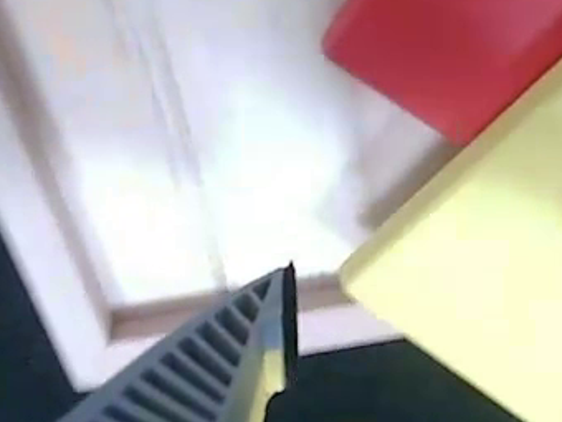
Estimate how far from the lens the wooden tray at [22, 121] is. Answer in cm. Number only.
13.4
Looking at this photo, what's the depth of the point at [423, 229]? Answer in cm. Number only.
12.3
How much distance separates the camera from the point at [344, 255]? Answer in cm. Number only.
14.7
Between the wooden tray at [22, 121] and the point at [68, 222], what's the distance? Answer in cm. Number only.
2.1
